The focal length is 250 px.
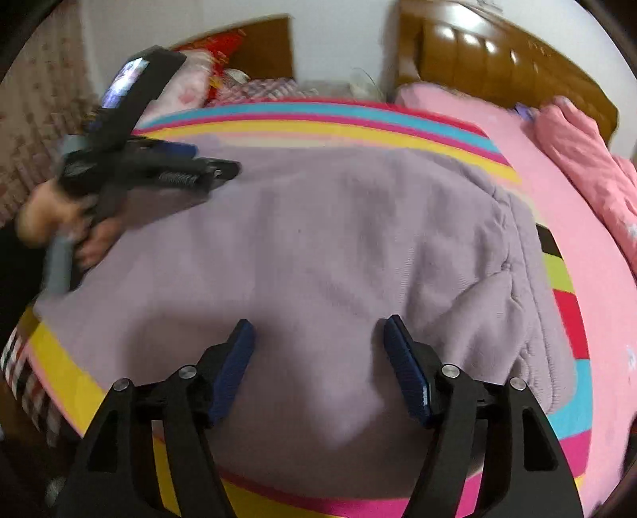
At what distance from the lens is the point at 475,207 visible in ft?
0.524

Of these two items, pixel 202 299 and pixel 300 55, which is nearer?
pixel 202 299

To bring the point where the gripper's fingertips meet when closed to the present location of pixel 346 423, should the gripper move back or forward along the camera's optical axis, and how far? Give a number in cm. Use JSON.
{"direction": "back", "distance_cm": 3.0}

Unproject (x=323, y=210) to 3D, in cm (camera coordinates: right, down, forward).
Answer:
(0.2, -3.7, 16.6)

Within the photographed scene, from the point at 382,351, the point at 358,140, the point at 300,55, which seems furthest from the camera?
the point at 300,55

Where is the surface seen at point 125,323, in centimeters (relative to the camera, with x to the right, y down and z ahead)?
(-13.2, 4.0, 12.5)

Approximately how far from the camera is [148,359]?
4.44 inches

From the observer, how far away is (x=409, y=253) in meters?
0.147

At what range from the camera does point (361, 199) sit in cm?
16.6

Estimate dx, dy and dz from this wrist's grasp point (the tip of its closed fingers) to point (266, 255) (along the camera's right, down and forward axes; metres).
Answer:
(-0.034, -0.042, 0.020)

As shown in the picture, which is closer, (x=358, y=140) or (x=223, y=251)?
(x=223, y=251)

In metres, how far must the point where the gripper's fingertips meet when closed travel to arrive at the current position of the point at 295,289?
0.028

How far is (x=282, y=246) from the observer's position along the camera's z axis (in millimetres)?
152

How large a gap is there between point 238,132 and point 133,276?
0.860 feet

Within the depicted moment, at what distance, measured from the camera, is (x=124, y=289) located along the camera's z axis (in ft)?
0.456

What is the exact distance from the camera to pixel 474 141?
309 millimetres

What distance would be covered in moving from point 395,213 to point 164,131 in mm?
474

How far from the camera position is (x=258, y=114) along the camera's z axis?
13.88 inches

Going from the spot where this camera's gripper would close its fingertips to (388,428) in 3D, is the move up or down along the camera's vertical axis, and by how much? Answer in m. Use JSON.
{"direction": "down", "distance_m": 0.042}

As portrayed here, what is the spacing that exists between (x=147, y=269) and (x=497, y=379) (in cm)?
23.1

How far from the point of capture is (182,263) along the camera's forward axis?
149 millimetres

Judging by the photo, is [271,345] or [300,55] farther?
[300,55]

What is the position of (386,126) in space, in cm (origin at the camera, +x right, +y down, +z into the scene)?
(9.7, -20.1, 31.1)

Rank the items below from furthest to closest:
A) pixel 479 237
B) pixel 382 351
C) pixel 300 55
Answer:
pixel 300 55
pixel 479 237
pixel 382 351

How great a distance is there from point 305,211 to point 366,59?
1483mm

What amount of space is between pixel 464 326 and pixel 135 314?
0.654ft

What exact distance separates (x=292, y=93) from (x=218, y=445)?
4.484 ft
